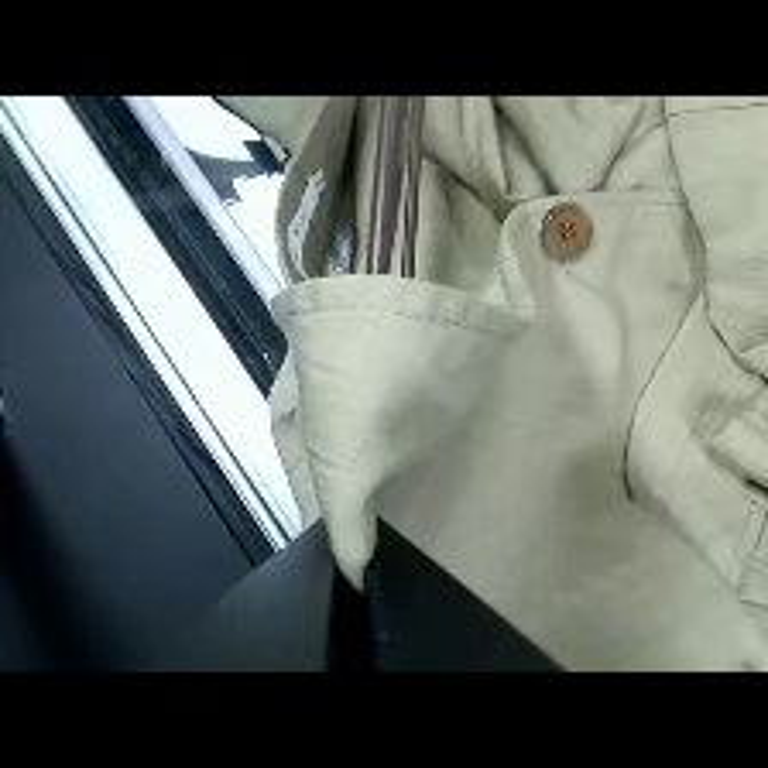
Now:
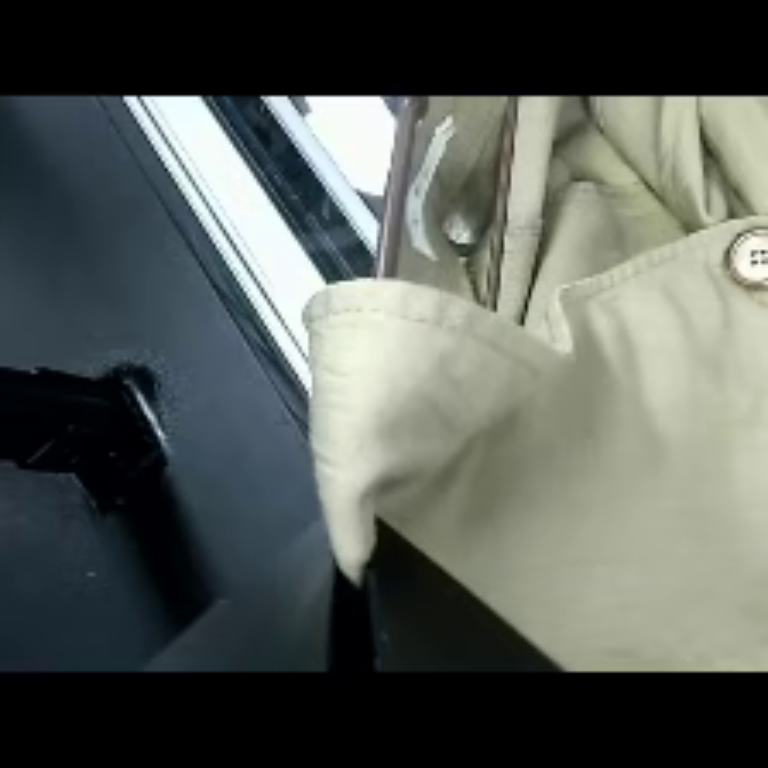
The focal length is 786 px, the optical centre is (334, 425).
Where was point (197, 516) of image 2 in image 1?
[45, 482]
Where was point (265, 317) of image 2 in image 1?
[107, 288]
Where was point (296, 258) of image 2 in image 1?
[136, 232]
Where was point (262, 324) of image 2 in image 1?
[104, 295]
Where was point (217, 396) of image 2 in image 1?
[61, 365]
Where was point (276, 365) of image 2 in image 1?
[119, 335]
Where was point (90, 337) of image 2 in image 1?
out of view
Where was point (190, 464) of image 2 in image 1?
[36, 432]
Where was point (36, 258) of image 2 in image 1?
out of view
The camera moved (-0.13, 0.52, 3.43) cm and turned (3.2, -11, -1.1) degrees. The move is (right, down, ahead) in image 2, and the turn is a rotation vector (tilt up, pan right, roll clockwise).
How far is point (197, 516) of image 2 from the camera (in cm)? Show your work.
Same point in image 1: (45, 482)
Lens distortion: small
Corrected for the turn = (45, 482) rotated by (-3.2, 11, 1.1) degrees = (204, 519)
Parallax in x = 204 - 197 = 7 px, too small to triangulate
Depth by eye ≈ 40.7 cm
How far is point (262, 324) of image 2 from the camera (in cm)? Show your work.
Same point in image 1: (104, 295)
Lens distortion: small
Corrected for the turn = (104, 295) rotated by (-3.2, 11, 1.1) degrees = (264, 341)
Parallax in y = 341 - 324 = 17 px
Pixels from centre = 341 - 425 = -84 px
Depth = (focal length · move down - pixels from centre · move ahead) / parallax = (786 · 0.52 - (-84) · 3.43) / 17 = (408.72 - (-288.12)) / 17 = 696.84 / 17 = 41.0 cm
